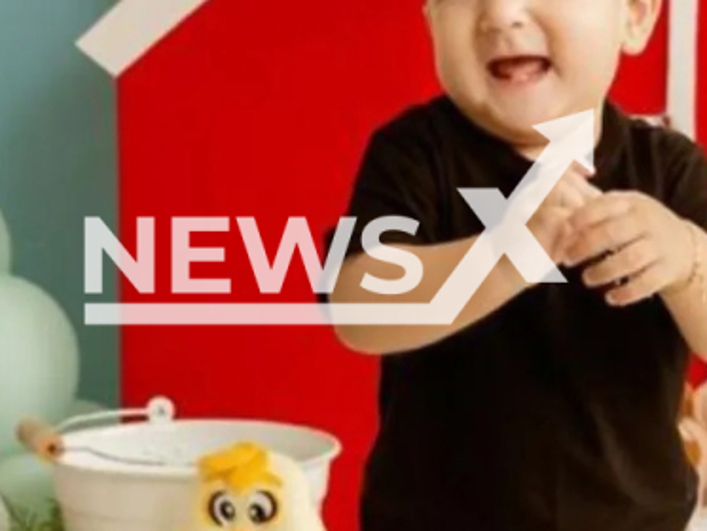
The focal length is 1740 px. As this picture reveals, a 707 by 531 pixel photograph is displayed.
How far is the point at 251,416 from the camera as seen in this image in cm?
183

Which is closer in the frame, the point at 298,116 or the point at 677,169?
the point at 677,169

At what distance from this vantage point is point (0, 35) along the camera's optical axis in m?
2.08

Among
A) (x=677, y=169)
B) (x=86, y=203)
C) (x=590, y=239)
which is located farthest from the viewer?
(x=86, y=203)

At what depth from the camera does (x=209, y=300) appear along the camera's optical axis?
1.83m

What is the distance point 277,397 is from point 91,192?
43 cm

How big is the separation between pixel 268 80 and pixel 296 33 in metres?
0.06

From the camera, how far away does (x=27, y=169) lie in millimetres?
2091

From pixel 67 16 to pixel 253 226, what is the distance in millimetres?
440

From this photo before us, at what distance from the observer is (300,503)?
1.51m

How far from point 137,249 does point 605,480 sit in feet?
3.32

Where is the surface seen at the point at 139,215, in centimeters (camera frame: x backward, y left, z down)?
(-183, 23, -5)

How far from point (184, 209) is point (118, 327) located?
303mm

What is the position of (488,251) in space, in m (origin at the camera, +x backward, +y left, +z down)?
(-0.82, -0.06, -0.01)

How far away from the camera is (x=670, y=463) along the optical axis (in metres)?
0.94

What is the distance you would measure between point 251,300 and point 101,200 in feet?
1.18

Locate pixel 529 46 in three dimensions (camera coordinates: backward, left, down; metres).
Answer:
(-0.87, -0.09, -0.11)

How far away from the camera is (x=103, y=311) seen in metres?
2.11

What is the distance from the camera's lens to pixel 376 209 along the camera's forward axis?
0.89 metres

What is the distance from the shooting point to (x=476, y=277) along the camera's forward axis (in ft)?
2.70

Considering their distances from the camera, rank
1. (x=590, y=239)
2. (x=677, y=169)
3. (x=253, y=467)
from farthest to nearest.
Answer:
1. (x=253, y=467)
2. (x=677, y=169)
3. (x=590, y=239)

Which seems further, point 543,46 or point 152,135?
point 152,135

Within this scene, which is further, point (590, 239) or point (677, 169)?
point (677, 169)
